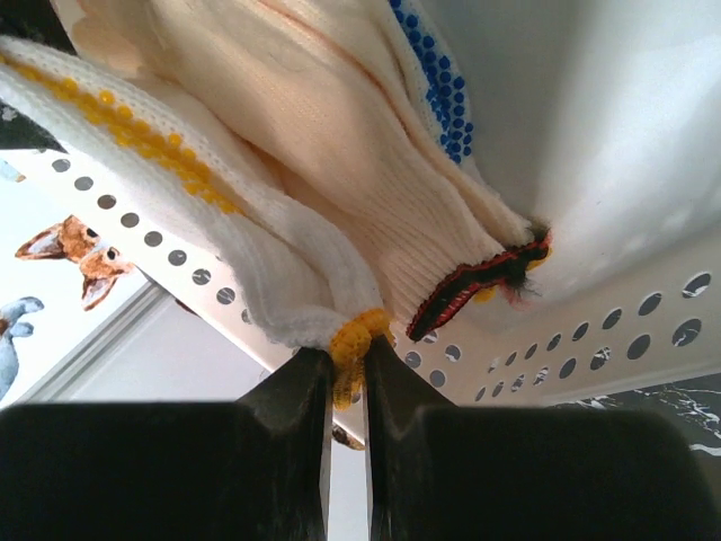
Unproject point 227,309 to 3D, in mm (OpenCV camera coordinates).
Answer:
(-58, 16, 204)

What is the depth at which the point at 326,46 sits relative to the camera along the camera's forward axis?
0.115 metres

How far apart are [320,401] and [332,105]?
8.2 cm

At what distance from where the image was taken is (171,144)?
135mm

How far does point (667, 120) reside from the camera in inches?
4.33

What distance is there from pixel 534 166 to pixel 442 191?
39mm

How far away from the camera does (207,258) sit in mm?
209

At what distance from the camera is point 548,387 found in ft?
0.503

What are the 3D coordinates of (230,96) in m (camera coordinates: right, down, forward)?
(-0.039, -0.057, 0.141)

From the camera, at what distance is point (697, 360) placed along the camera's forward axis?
104 millimetres

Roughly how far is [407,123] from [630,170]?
0.066m

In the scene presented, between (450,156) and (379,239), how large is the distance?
0.035 meters

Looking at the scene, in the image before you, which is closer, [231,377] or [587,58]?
[587,58]

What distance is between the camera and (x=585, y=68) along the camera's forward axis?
0.112 metres

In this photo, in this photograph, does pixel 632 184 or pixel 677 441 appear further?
pixel 632 184

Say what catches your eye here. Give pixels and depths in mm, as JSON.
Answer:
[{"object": "gloves", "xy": [304, 145], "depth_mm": 134}]

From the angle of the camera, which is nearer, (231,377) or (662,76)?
(662,76)

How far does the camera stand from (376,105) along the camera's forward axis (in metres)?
0.118
